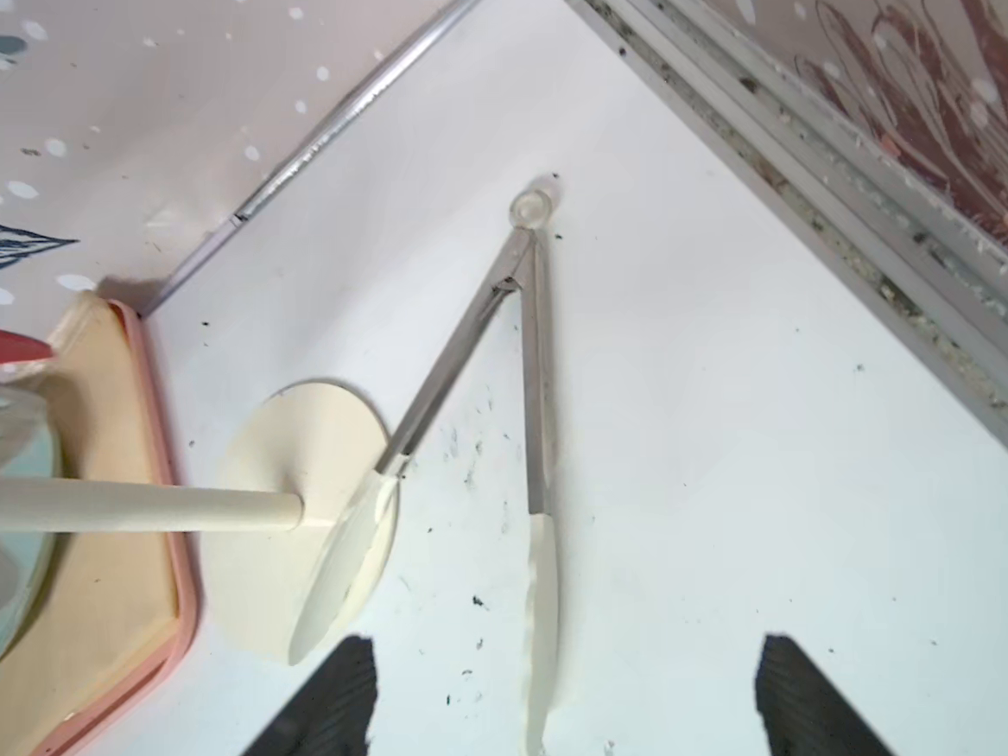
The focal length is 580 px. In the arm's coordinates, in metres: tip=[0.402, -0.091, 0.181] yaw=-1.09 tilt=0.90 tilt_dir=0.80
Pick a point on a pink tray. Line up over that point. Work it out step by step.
Pink tray: at (87, 722)
Spot straight below the gripper: (712, 614)
Error right in the image ≈ -0.363 m
Error up in the image ≈ -0.065 m
Image right, in the arm's axes = (cos(yaw), sin(yaw)) = (cos(-1.09), sin(-1.09)) = (0.462, -0.887)
Image up, in the arm's axes = (-sin(yaw), cos(yaw)) = (0.887, 0.462)
Move = error right × image right + error up × image up = -0.363 × (0.462, -0.887) + (-0.065) × (0.887, 0.462) = (-0.225, 0.292) m
New position = tip + move = (0.402, -0.091) + (-0.225, 0.292) = (0.177, 0.201) m
Length of the move = √((-0.225)² + 0.292²) = 0.369 m
Lined up before the move (within 0.02 m)? 0.369 ≥ 0.02, so no
